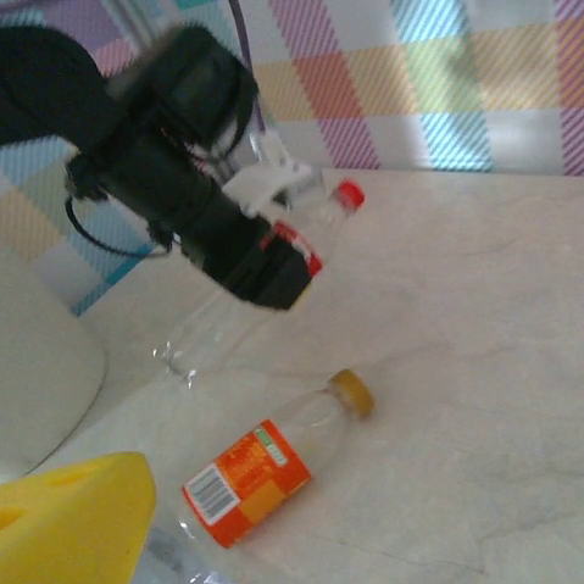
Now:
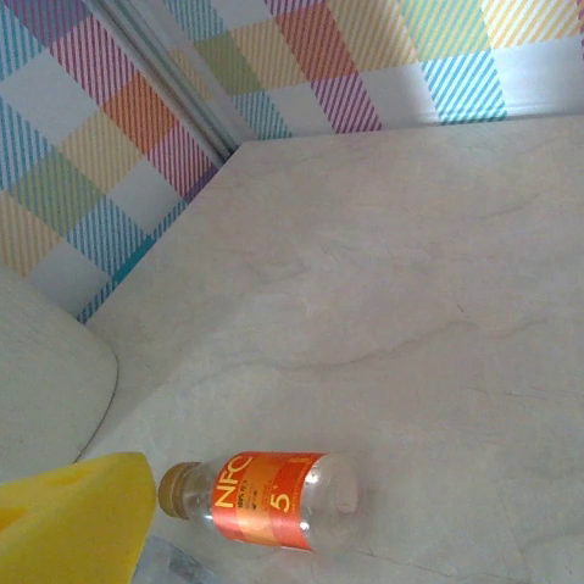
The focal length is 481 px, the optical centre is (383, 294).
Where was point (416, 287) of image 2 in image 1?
[400, 310]
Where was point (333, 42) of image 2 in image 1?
[344, 87]
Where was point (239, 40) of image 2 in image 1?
[257, 75]
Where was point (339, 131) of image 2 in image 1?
[339, 165]
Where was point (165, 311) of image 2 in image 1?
[158, 314]
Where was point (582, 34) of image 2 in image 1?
[561, 108]
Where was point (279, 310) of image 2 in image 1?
[271, 321]
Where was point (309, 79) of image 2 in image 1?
[317, 117]
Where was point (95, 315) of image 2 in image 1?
[86, 312]
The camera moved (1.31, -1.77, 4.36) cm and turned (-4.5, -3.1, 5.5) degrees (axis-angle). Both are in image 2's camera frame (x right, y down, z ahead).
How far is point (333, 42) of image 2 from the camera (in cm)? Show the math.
Match in image 1: (344, 87)
Lens distortion: small
Without the rotation = (344, 87) rotated by (4.5, 3.1, -5.5) degrees = (347, 45)
Parallax in x = 347 - 333 = 14 px
Pixels from centre = 347 - 383 = -36 px
Depth = (focal length * move right - pixels from centre * move ahead) / parallax = (481 * 1.31 - (-36) * 4.36) / 14 = (630.11 - (-156.96)) / 14 = 787.07 / 14 = 56.2 cm
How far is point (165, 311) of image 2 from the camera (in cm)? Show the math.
Match in image 1: (158, 314)
Lens distortion: small
Without the rotation = (158, 314) rotated by (4.5, 3.1, -5.5) degrees = (190, 296)
Parallax in x = 190 - 165 = 25 px
Pixels from centre = 190 - 383 = -193 px
Depth = (focal length * move right - pixels from centre * move ahead) / parallax = (481 * 1.31 - (-193) * 4.36) / 25 = (630.11 - (-841.48)) / 25 = 1471.59 / 25 = 58.9 cm
